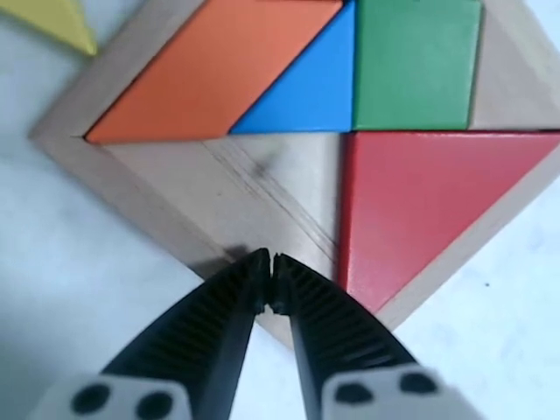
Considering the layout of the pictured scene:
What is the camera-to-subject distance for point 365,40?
0.120 m

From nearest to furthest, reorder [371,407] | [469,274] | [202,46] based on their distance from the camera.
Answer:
[371,407] → [202,46] → [469,274]

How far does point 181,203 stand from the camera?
126 mm

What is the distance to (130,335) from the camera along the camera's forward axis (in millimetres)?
130

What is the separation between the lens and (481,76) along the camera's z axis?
13.0 cm

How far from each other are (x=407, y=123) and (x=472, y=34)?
3.3 cm

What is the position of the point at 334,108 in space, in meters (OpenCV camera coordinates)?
(0.015, -0.032, 0.124)

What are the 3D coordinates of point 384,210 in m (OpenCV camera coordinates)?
(0.033, 0.000, 0.135)

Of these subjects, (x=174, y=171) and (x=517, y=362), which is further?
(x=517, y=362)

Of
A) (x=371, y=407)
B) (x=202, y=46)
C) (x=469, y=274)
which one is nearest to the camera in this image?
(x=371, y=407)

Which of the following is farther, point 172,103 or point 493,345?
point 493,345

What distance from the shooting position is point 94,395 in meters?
0.072

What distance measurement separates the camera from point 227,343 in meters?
0.091

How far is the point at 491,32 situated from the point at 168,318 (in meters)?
0.129

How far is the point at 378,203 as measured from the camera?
13.4 cm

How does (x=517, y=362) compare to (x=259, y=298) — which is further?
(x=517, y=362)

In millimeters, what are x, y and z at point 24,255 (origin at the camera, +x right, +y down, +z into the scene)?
(-80, 14, 119)

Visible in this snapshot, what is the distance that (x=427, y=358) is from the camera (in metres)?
0.155

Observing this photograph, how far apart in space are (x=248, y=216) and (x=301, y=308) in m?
0.043

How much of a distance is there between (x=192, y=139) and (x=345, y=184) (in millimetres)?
52

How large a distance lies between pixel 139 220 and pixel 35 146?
3.5 centimetres

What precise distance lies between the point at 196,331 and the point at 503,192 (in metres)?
0.114

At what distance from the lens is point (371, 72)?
0.122 meters
